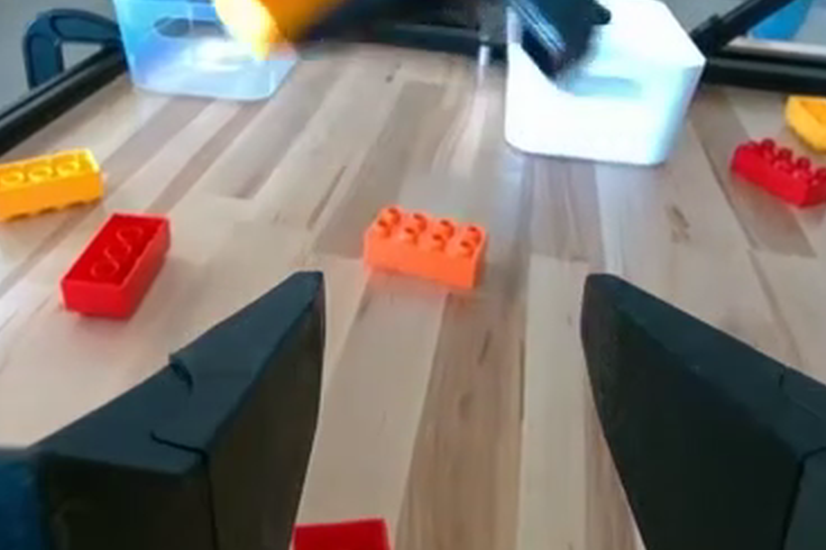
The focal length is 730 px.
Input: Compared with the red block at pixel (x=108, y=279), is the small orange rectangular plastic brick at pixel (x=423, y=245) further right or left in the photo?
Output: right
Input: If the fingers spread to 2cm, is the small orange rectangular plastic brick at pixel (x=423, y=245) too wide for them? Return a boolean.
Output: true
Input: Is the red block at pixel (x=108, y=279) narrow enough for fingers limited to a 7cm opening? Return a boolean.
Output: true
